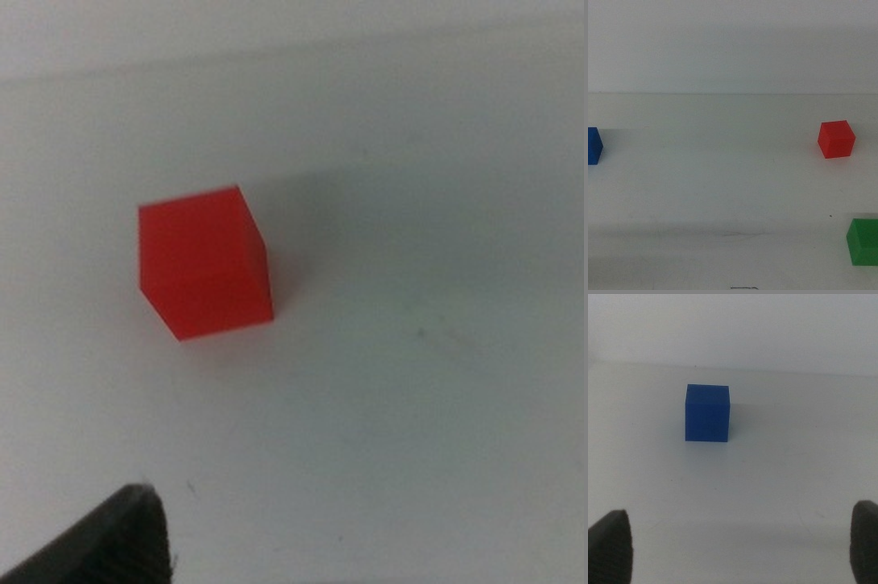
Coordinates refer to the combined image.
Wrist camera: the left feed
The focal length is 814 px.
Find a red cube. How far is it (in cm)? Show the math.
Pixel: (204, 263)
Endpoints: (188, 196), (218, 334)
Size in the image = sqrt((218 - 188)^2 + (334 - 196)^2) = 141 px
True size ≈ 6.9 cm
Depth = focal length * true size / size in the image = 814 * 6.9 / 141 = 39.8 cm
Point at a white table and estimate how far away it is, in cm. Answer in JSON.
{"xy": [554, 325], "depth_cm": 38.8}
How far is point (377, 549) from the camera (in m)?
0.349
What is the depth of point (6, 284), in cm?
43.8
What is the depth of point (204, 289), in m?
0.374
